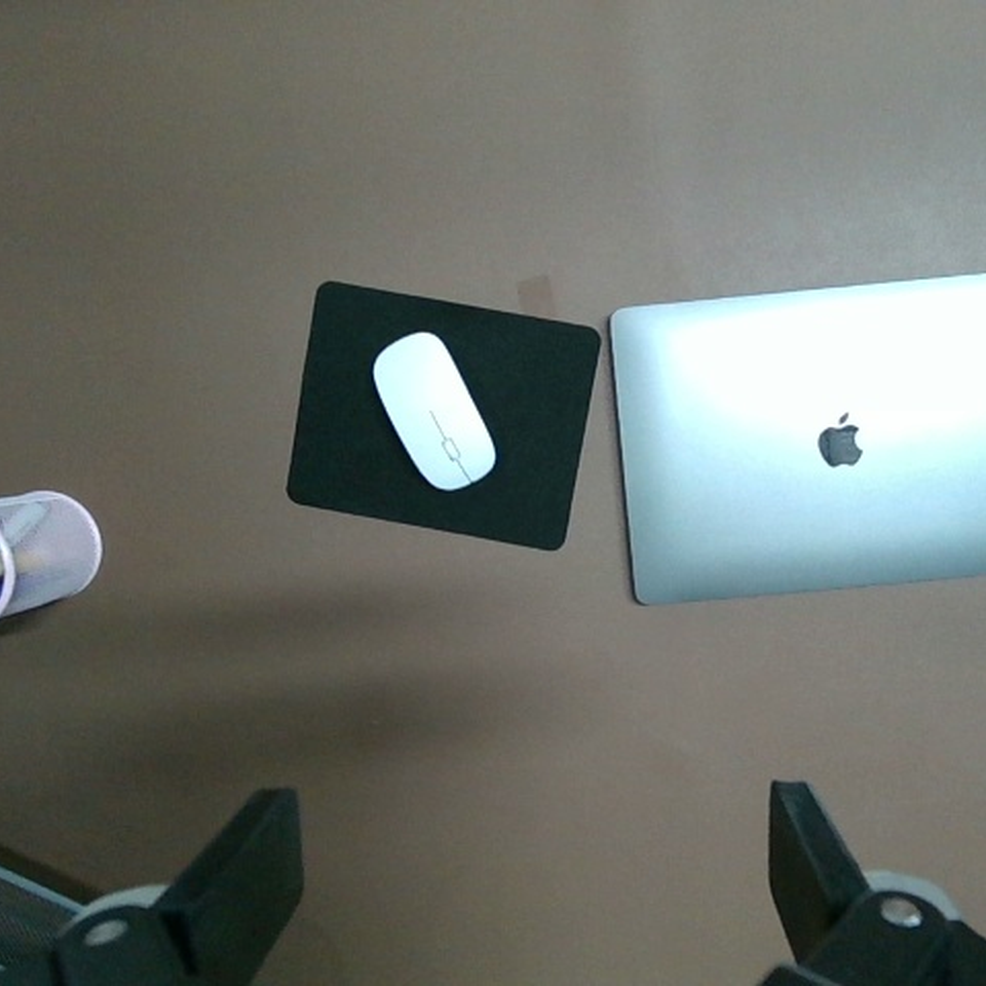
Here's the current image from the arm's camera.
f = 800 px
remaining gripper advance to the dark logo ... 403 mm.
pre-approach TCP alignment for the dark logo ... 183 mm to the right, 69 mm up.
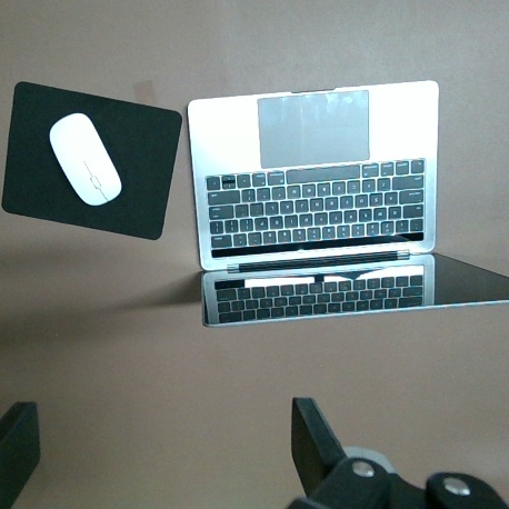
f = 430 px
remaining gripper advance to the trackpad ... 375 mm.
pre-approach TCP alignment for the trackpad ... 145 mm to the right, 174 mm up.
